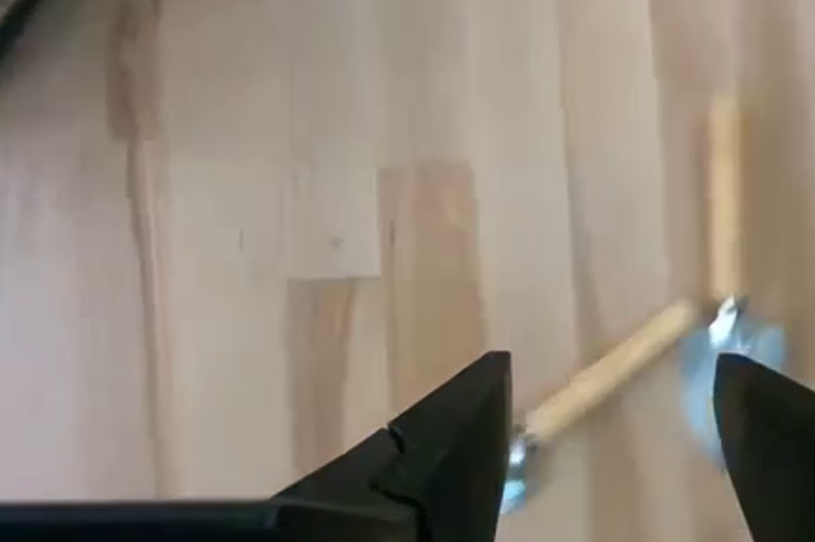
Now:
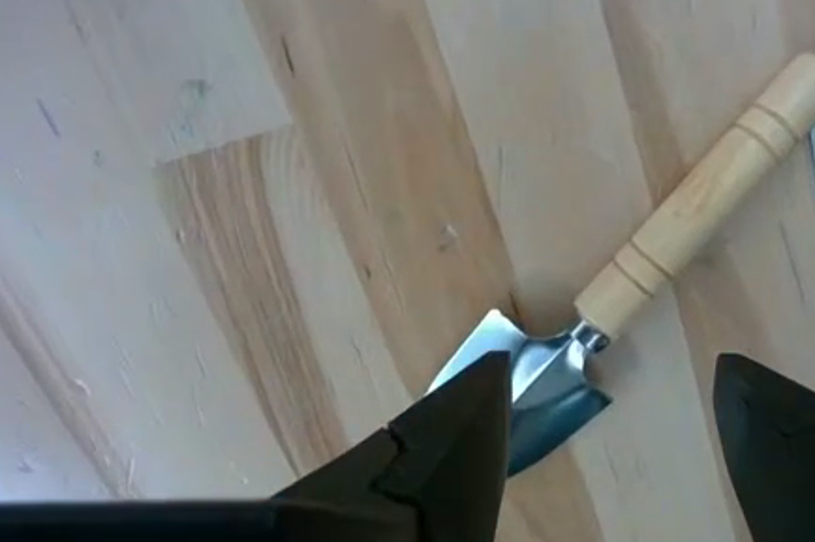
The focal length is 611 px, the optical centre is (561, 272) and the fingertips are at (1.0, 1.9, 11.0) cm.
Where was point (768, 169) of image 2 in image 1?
[657, 356]
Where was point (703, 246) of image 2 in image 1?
[609, 396]
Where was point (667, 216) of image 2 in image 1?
[594, 371]
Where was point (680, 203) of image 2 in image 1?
[604, 365]
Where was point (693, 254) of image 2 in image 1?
[604, 399]
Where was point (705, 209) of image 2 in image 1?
[616, 371]
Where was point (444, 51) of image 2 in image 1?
[480, 255]
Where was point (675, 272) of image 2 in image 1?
[592, 408]
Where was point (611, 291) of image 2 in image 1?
[551, 412]
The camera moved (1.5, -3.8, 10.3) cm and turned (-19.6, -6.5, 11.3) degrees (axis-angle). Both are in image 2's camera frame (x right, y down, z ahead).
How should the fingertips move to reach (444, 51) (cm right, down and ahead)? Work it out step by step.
Same point in image 1: (480, 255)
Lens distortion: small
With the camera's turn undone = (480, 255) rotated by (19.6, 6.5, -11.3) degrees = (524, 48)
Shift in x = 524 - 444 = 80 px
Pixels from centre = 524 - 561 = -37 px
Depth = (focal length · move right - pixels from centre · move ahead) / shift = (611 · 1.5 - (-37) · 10.3) / 80 = (916.5 - (-381.1)) / 80 = 1297.6 / 80 = 16.2 cm
Right of the camera = (x - centre x) · depth / focal length = (444 - 561) · 16.2 / 611 = -3.1 cm
Down from the camera = (y - centre y) · depth / focal length = (51 - 272) · 16.2 / 611 = -5.9 cm
From the fingertips = (right, down, depth) - fingertips = (-3.1, -5.9, 16.2) - (1.0, 1.9, 11.0) = (-4.1, -7.8, 5.2) cm
If I closed now, would that point be between the fingertips? no
